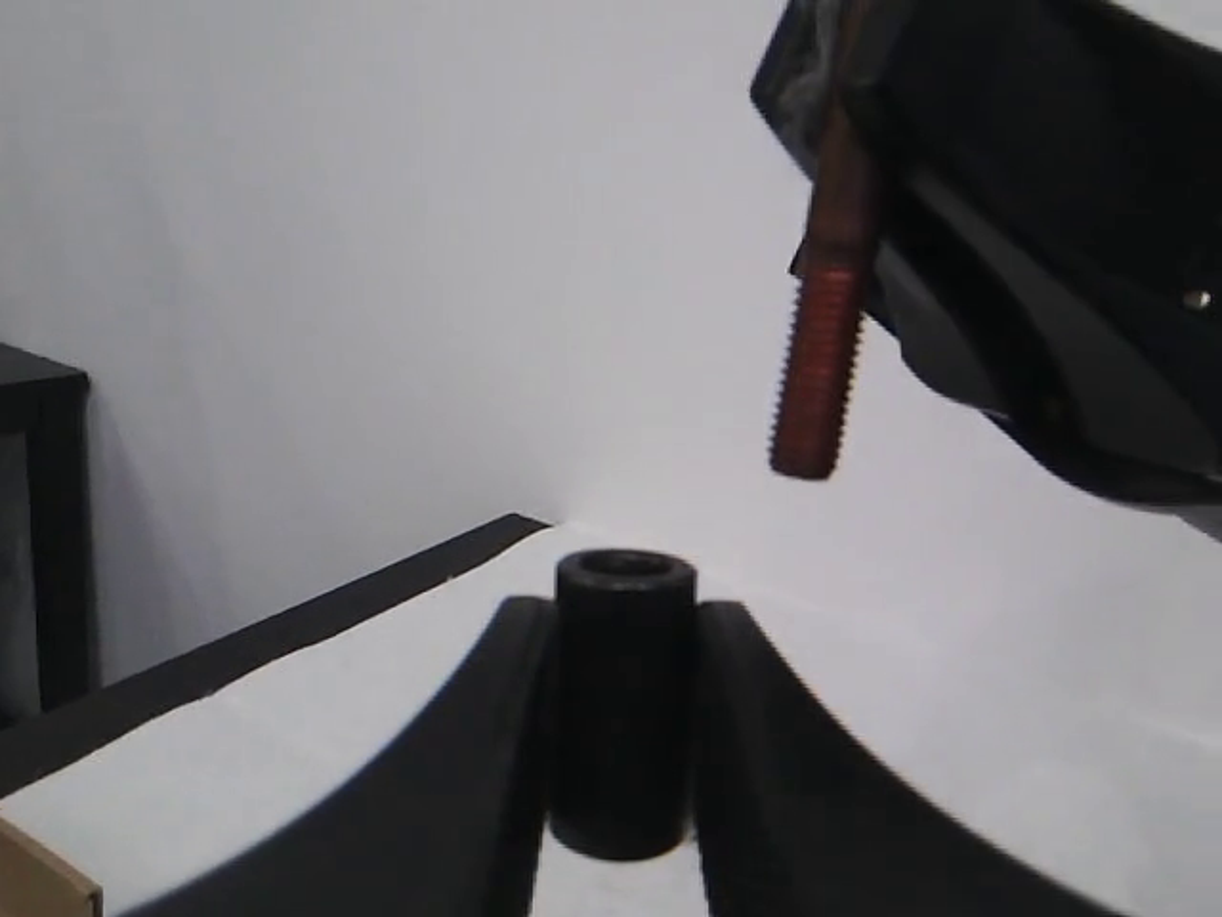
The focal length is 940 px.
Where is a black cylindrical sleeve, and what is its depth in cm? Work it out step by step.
Position in the image: (621, 746)
Opposite edges: (619, 861), (628, 551)
Size in pixels = √((628 − 619)² + (861 − 551)²) = 310 px
Physical size ≈ 3.5 cm
Distance = focal length × physical size ÷ size in pixels = 940 × 3.5 ÷ 310 = 10.6 cm
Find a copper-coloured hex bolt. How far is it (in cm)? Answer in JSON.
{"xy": [810, 373], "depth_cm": 11.7}
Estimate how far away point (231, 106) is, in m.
1.045
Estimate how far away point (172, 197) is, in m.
1.134
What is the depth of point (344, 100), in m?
0.956
